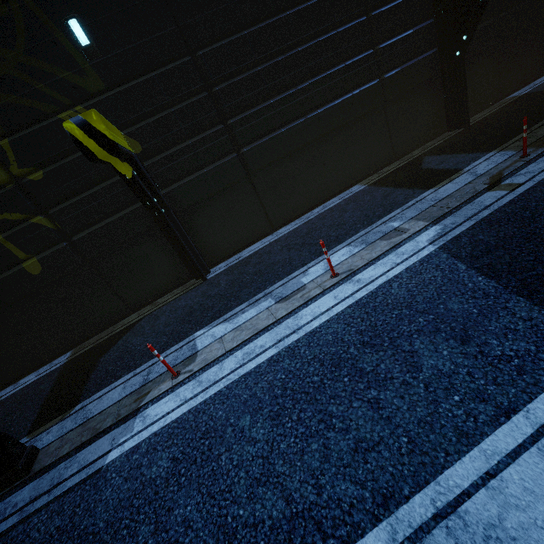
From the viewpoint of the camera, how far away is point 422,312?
4430 mm

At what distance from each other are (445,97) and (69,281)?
15.5 meters

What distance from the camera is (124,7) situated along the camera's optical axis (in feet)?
23.5

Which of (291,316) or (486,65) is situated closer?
(291,316)

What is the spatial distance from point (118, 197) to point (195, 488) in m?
7.87

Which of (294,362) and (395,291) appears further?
(395,291)

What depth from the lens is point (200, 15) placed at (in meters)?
7.74

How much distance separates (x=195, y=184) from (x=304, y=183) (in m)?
4.10

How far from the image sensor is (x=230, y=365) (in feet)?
17.4

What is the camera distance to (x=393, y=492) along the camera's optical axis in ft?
9.01

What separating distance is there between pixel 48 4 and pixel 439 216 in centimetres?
1085

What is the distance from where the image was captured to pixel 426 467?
9.20 ft

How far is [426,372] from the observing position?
360 centimetres

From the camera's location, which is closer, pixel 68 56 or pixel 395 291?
pixel 395 291

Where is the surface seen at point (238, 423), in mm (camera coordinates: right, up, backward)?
(-514, -2325, -4168)

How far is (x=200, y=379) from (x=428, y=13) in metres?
14.0

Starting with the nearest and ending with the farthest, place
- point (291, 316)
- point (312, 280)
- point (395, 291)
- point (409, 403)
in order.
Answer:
point (409, 403)
point (395, 291)
point (291, 316)
point (312, 280)

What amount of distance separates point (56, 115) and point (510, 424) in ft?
37.2

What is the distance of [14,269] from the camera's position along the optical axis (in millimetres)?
8047

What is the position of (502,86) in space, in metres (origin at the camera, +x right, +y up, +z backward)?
(10.24, 8.24, -12.07)

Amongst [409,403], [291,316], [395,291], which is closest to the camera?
[409,403]

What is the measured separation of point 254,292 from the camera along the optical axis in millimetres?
7266

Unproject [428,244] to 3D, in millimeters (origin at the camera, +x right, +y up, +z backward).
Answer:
(3356, 591, -5820)
